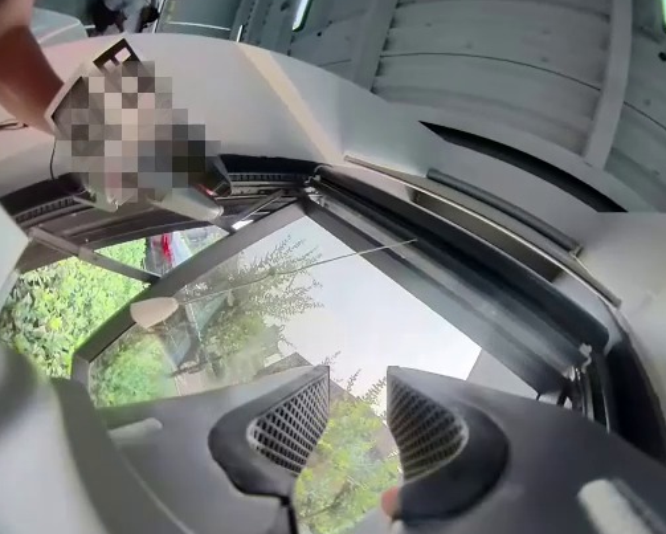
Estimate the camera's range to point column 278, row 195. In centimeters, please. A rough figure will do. around 49 centimeters
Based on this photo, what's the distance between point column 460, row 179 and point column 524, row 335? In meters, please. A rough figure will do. around 0.84 meters
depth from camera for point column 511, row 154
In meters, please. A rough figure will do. around 0.70 meters
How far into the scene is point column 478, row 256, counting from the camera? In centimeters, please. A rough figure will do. around 25 centimeters
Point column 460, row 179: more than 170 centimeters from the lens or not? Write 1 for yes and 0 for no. 0
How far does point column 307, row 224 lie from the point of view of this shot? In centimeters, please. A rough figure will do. around 51 centimeters
